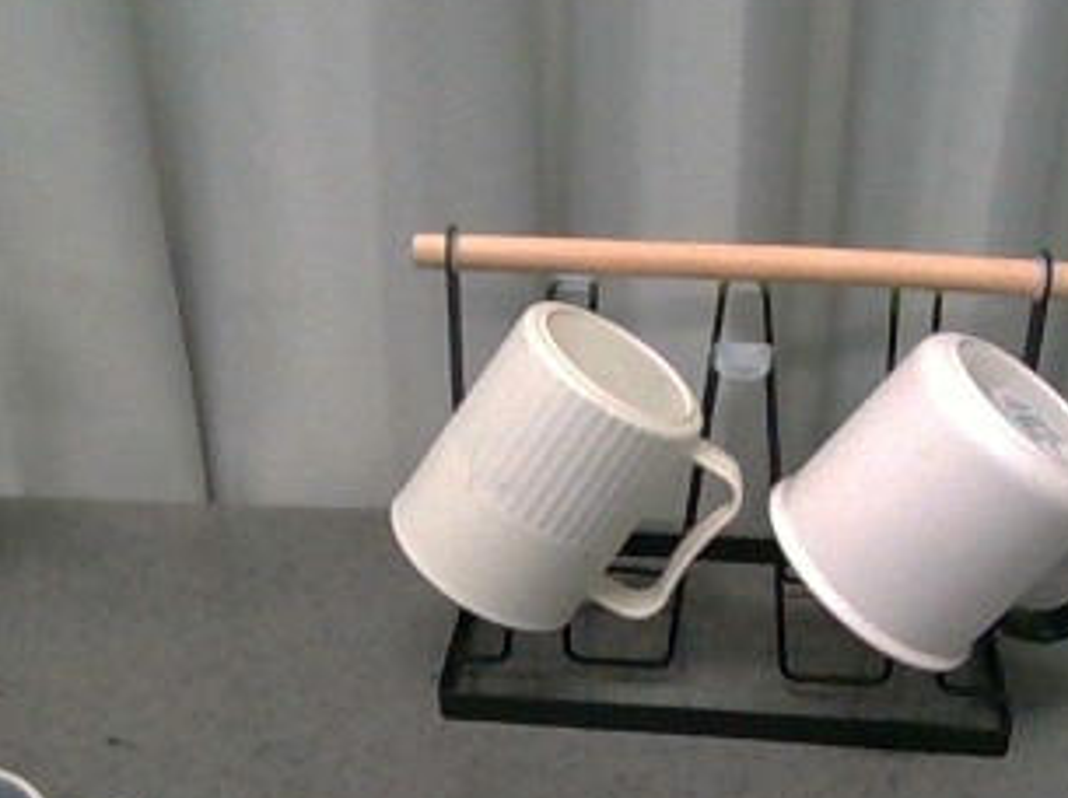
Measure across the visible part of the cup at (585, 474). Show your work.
Physical size ≈ 11.4 cm
Endpoints: (483, 618), (664, 365)
Size in the image = √((664 − 483)² + (618 − 365)²) = 311 px
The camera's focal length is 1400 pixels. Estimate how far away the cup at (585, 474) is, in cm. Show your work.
Distance from the camera = focal length × physical size ÷ size in the image = 1400 × 11.4 ÷ 311 = 51.3 cm
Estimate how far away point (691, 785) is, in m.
0.53
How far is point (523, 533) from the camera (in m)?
0.49
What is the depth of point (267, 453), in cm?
70.6
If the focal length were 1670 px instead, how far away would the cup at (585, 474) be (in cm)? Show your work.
Distance from the camera = focal length × physical size ÷ size in the image = 1670 × 11.4 ÷ 311 = 61.2 cm
